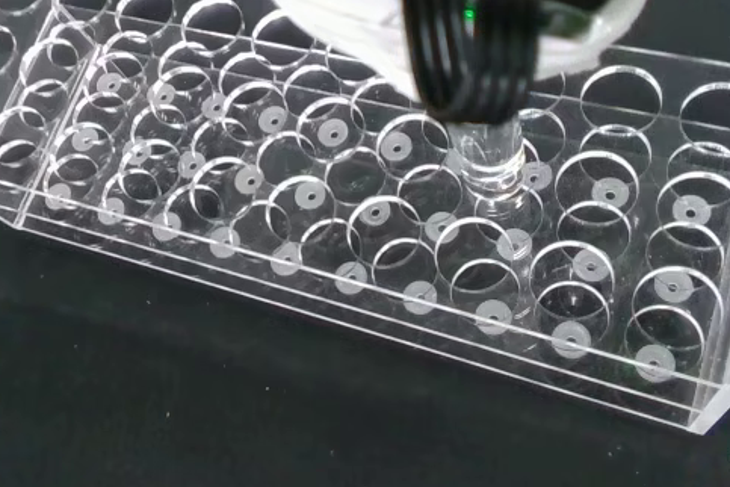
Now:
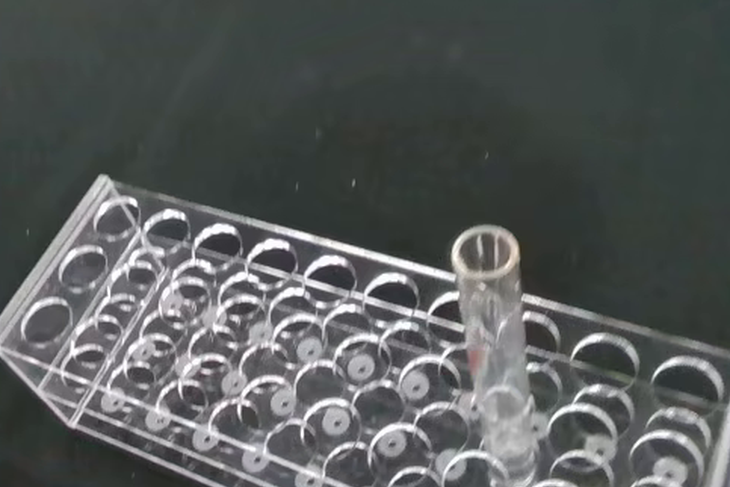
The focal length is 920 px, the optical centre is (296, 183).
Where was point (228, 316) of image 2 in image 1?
[176, 91]
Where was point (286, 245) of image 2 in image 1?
[228, 1]
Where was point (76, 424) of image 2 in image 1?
[21, 226]
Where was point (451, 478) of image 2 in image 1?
[443, 243]
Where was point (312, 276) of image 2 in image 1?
[262, 34]
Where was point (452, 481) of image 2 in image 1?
[445, 246]
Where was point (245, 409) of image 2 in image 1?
[203, 195]
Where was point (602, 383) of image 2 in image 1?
[618, 122]
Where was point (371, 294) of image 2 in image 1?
[334, 48]
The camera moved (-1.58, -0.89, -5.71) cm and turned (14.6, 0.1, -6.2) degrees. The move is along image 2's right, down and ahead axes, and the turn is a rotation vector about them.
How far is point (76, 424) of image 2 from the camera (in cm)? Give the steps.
Match in image 1: (21, 226)
Lens distortion: small
Corrected for the turn = (21, 226) rotated by (-14.6, -0.1, 6.2) degrees = (-8, 437)
Shift in x = -8 - 76 = -84 px
Pixels from centre = -8 - 296 = -304 px
Depth = (focal length * move right - pixels from centre * move ahead) / shift = (920 * (-1.58) - (-304) * (-5.71)) / (-84) = (-1453.6 - 1735.84) / (-84) = -3189.44 / (-84) = 38.0 cm
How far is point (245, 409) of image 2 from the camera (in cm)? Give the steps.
Match in image 1: (203, 195)
Lens distortion: small
Corrected for the turn = (203, 195) rotated by (-14.6, -0.1, 6.2) degrees = (184, 424)
Shift in x = 184 - 245 = -61 px
Pixels from centre = 184 - 296 = -112 px
Depth = (focal length * move right - pixels from centre * move ahead) / shift = (920 * (-1.58) - (-112) * (-5.71)) / (-61) = (-1453.6 - 639.52) / (-61) = -2093.12 / (-61) = 34.3 cm
